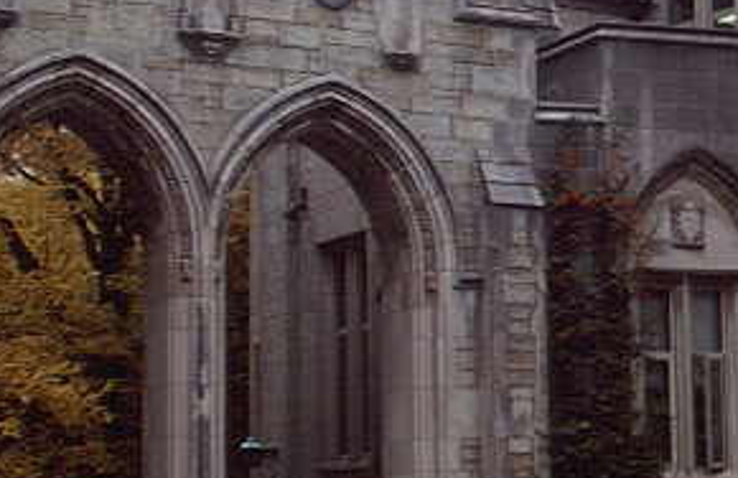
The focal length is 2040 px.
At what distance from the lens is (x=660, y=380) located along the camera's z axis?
21.0m

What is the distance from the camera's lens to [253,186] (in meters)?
26.1

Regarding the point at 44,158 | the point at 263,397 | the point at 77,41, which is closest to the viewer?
the point at 77,41

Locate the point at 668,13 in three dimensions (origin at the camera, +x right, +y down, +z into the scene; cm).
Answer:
(348, -262, 2350)

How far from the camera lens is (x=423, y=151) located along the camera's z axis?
19.8 metres

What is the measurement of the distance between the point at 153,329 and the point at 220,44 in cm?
271

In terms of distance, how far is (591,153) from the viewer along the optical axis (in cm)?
2030

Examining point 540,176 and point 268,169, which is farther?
point 268,169

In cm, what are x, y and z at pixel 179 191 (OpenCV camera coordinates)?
(-174, -44, 1884)

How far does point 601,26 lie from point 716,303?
3.18 metres

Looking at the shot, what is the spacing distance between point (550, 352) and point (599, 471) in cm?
124

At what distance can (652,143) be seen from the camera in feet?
68.2

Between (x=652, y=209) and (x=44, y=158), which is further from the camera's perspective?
(x=44, y=158)

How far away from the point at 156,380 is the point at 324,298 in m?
5.46

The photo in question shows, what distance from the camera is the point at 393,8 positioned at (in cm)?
1987

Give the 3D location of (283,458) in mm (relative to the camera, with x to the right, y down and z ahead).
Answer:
(-1011, 2623, 24501)

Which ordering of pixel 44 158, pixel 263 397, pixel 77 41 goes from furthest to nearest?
pixel 44 158 > pixel 263 397 > pixel 77 41

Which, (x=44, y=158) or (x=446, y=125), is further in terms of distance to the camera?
(x=44, y=158)

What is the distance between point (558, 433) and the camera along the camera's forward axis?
19.5 m

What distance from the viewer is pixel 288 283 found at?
2470 cm

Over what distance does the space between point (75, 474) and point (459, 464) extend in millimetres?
8169

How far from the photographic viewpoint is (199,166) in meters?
18.9

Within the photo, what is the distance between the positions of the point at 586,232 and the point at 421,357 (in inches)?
80.3
